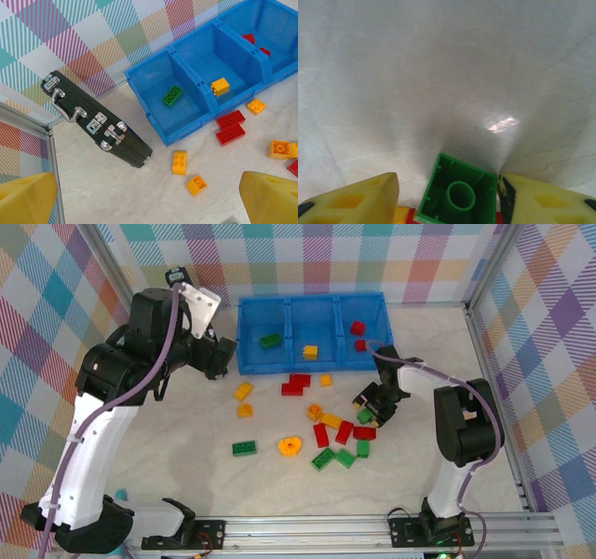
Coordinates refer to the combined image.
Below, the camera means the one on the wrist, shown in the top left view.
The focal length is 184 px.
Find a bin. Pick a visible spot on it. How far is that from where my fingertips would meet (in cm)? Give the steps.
Where the fingertips would meet: at (147, 181), depth ≈ 9.3 cm
Bin: at (205, 86), depth ≈ 43.9 cm
Ahead = object depth - fingertip depth = 43.9 - 9.3 = 34.6 cm
Right of the fingertips ≈ 14.0 cm
Down from the fingertips ≈ -9.7 cm
Total distance = √(ahead² + right² + down²) = √(34.6² + 14.0² + (-9.7)²) = 38.6 cm
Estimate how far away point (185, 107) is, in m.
0.551
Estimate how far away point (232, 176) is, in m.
0.437
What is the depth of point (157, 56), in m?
0.536
